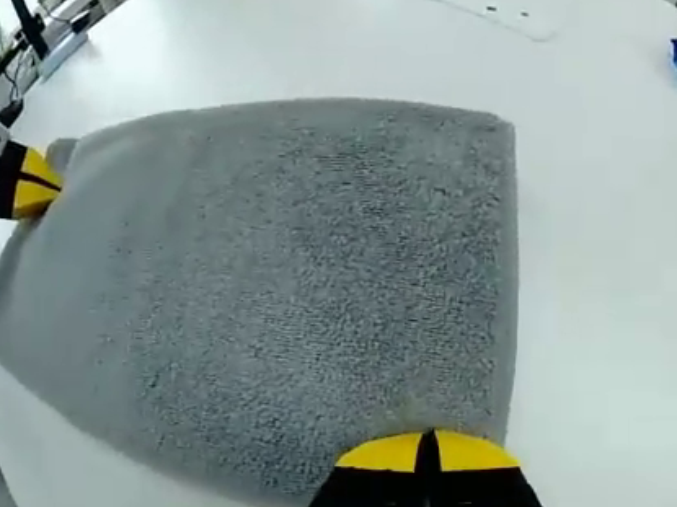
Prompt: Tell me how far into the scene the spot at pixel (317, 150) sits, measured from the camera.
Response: It's 0.148 metres away.

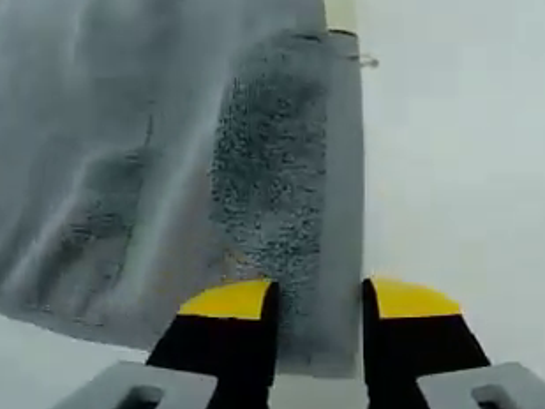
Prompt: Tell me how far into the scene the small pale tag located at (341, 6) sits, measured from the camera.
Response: It's 0.165 metres away.

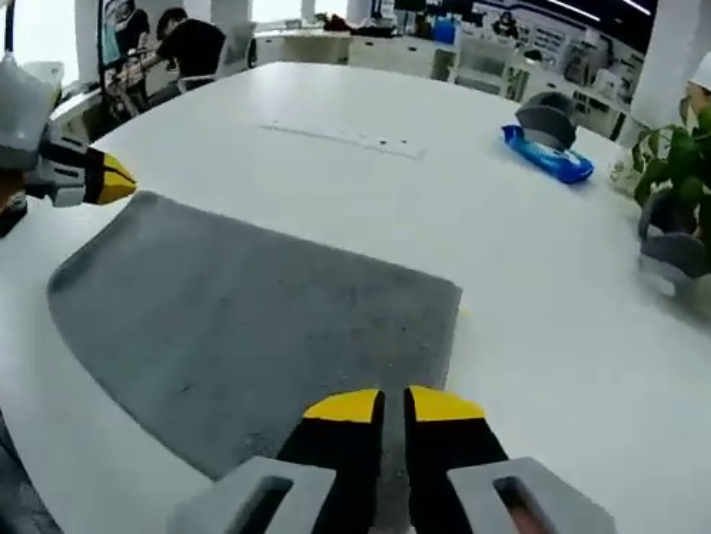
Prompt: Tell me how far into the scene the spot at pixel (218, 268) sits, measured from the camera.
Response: It's 0.219 metres away.

